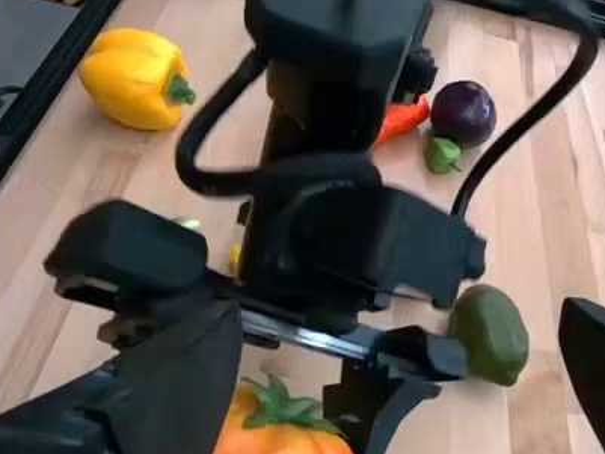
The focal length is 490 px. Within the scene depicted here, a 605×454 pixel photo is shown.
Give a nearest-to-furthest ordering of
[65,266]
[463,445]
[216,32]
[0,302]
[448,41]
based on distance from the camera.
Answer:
1. [65,266]
2. [463,445]
3. [0,302]
4. [216,32]
5. [448,41]

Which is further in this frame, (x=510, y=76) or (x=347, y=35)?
(x=510, y=76)

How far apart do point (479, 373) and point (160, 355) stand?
1.033ft

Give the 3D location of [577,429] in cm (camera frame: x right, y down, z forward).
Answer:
(20.8, 15.3, 34.5)

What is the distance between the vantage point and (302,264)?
0.649ft

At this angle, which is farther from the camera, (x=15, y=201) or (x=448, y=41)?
(x=448, y=41)

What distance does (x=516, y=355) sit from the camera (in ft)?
1.088

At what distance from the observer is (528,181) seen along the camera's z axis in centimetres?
48.5

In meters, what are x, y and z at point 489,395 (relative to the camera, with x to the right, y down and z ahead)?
(0.142, 0.128, 0.354)

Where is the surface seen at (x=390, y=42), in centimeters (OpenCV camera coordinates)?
(3.1, -6.5, 17.4)

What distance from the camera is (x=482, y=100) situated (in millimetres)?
474

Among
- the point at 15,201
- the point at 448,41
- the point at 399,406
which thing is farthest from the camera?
the point at 448,41

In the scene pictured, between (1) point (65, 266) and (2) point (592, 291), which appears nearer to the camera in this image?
(1) point (65, 266)

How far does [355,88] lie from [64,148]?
34.2 cm

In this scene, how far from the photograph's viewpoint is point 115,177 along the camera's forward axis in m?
0.434

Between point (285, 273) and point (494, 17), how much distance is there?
61.4cm

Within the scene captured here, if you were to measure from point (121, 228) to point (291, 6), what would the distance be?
9.5 centimetres

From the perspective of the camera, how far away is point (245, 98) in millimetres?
506

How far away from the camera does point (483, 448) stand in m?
0.332

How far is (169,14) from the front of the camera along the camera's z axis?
0.570m

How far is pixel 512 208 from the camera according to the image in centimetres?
46.3

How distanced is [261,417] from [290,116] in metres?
0.127

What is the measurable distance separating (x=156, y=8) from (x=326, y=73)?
1.529 ft
